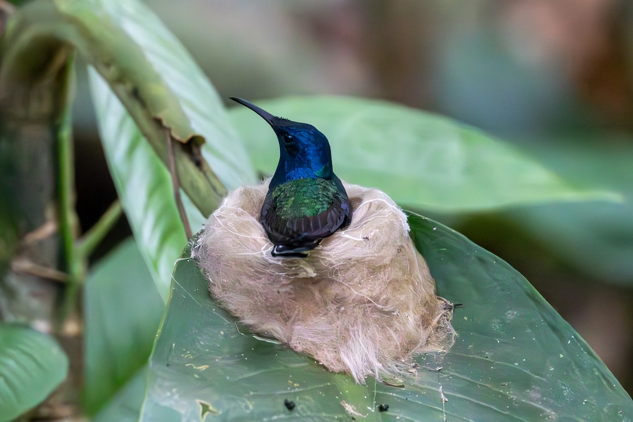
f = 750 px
Of the pair the white downy nest fibers at (329, 285) and the plant stem at (68, 203), the one farther out is the plant stem.
Measured from the camera, the closer of the spot at (546, 346) and the spot at (502, 182) is the spot at (546, 346).
The depth of the hummingbird at (300, 189) is 24.1 cm.
In this image, the spot at (117, 316) is behind the spot at (519, 322) by roughly 17.3 cm.
